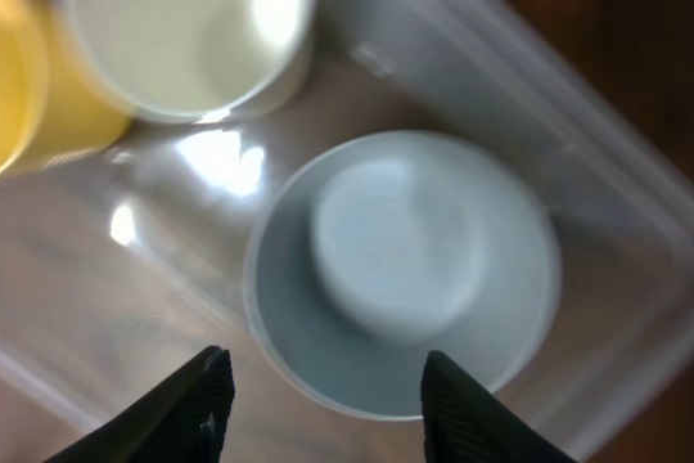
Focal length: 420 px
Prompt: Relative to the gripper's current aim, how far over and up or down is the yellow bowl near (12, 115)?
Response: 13.0 centimeters left, 4.3 centimeters up

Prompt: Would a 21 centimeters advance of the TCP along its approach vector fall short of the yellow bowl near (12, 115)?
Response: no

